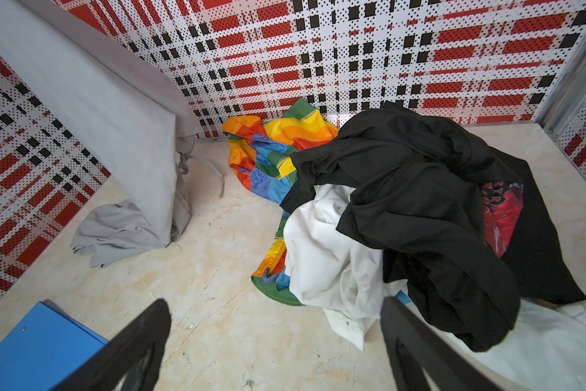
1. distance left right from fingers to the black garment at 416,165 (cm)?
right 14
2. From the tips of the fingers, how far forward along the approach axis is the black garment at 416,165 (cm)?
15
